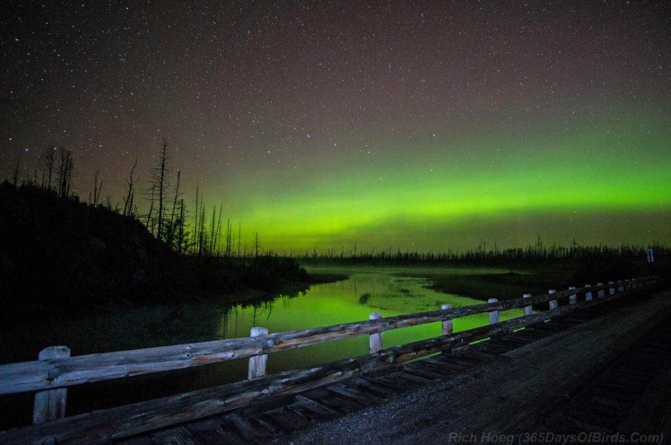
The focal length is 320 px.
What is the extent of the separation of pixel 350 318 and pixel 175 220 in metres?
33.0

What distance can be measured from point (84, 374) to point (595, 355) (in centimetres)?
919

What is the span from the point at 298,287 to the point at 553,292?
1463 inches

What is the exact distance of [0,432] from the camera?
2770 millimetres

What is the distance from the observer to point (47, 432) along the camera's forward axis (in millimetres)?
3004

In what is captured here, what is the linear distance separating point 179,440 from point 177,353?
912 mm

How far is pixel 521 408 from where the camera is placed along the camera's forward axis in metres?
4.36

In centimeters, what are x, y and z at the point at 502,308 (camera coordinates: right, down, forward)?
(473, 244, 909)

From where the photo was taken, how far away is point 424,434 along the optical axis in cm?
371

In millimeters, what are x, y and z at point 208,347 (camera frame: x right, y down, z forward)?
(-1638, 1613, 4121)

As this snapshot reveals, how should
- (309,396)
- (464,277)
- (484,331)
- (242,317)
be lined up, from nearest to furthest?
(309,396), (484,331), (242,317), (464,277)

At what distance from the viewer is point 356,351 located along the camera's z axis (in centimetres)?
1431

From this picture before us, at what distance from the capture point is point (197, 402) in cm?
387

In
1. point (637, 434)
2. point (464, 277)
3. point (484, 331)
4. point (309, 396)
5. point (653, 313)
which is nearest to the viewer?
point (637, 434)

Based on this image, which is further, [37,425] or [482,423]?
[482,423]

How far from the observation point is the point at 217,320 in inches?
791

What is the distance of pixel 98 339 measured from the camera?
13.6 metres

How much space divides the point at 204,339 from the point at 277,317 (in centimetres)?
765

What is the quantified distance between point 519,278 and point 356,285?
31784 millimetres

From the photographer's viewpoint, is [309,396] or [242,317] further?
[242,317]

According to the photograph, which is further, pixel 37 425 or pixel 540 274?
pixel 540 274

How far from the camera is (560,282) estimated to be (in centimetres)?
4844

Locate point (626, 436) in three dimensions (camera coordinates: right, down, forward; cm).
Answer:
(328, 242, 362)
